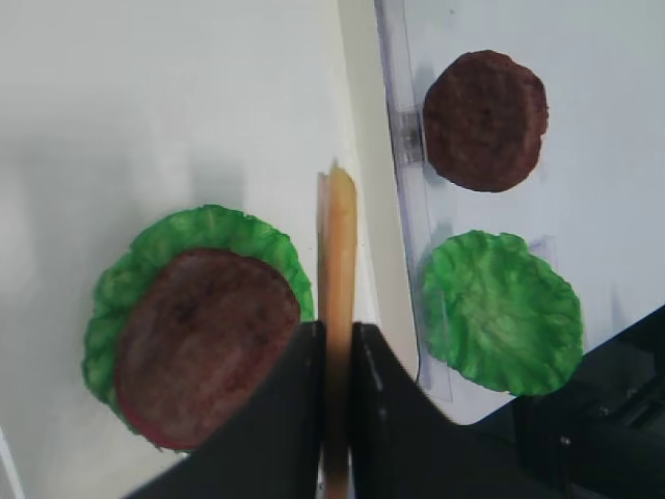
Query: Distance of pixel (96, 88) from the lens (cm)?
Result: 24.6 cm.
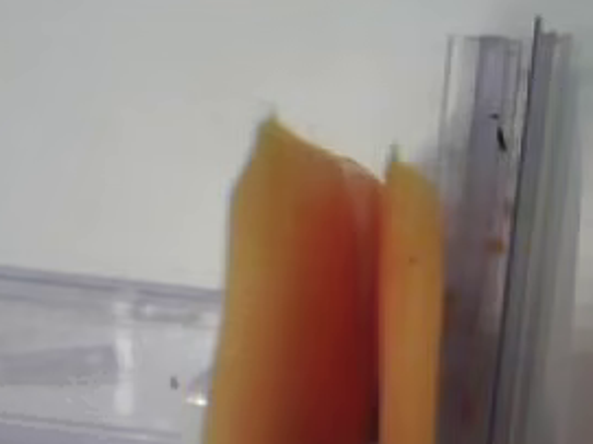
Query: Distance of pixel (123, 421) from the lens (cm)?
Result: 20.3 cm.
